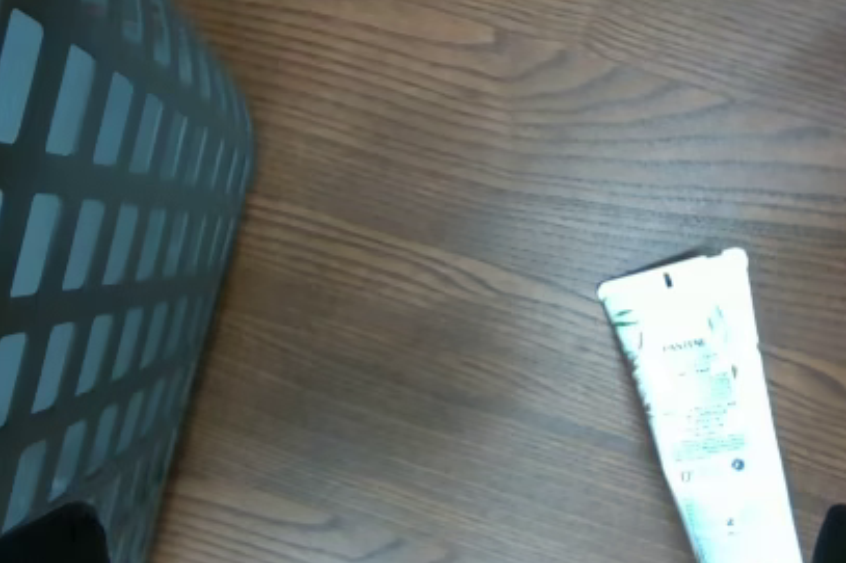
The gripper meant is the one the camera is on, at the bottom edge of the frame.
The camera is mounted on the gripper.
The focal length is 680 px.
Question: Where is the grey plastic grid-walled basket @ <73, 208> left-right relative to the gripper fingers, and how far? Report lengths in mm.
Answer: 98 millimeters left.

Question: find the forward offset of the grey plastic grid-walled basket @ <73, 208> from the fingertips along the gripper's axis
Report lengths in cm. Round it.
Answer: Approx. 10 centimeters.

